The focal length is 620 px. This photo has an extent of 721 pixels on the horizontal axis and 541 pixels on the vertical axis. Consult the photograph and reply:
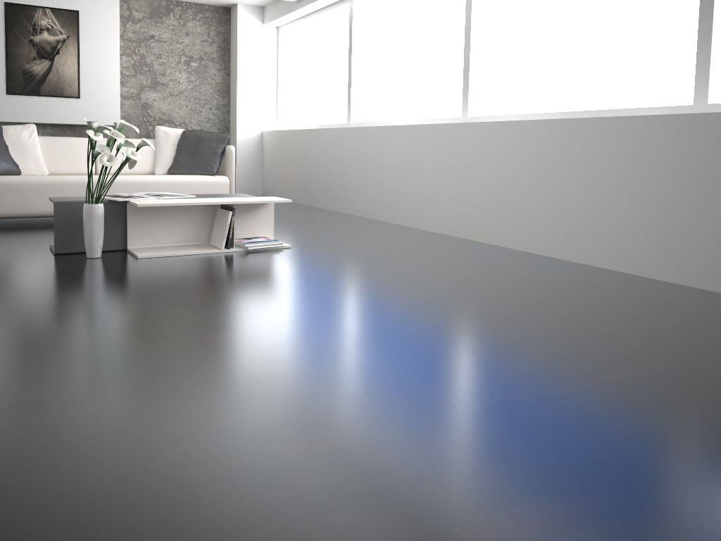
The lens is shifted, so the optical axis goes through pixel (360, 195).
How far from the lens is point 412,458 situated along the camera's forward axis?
1320 mm

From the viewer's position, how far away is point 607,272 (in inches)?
136

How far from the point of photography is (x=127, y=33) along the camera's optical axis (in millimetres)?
7669

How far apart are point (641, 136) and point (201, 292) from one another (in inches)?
95.5

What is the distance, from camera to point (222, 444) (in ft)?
4.48

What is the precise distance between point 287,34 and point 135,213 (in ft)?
16.9

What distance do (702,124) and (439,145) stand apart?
84.3 inches

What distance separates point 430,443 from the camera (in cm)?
139

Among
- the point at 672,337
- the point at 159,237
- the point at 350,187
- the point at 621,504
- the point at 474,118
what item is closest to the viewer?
the point at 621,504

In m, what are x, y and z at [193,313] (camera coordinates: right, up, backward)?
(-0.65, -0.46, -2.42)

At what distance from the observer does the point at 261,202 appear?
3.93 meters

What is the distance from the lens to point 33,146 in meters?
5.33

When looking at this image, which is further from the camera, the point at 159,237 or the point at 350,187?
the point at 350,187

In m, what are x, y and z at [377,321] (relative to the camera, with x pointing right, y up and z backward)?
(0.06, -0.48, -2.37)

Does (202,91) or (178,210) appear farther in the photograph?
(202,91)

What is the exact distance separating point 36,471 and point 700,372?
180 centimetres

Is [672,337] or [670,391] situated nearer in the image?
[670,391]

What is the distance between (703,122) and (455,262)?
4.89 ft

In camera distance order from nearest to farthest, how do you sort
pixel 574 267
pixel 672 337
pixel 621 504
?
pixel 621 504 → pixel 672 337 → pixel 574 267

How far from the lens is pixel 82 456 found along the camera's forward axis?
130 centimetres

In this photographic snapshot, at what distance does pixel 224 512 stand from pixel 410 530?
0.33 meters

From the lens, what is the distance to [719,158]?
299cm

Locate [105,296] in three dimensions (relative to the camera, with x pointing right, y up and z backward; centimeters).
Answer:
(-109, -43, -266)
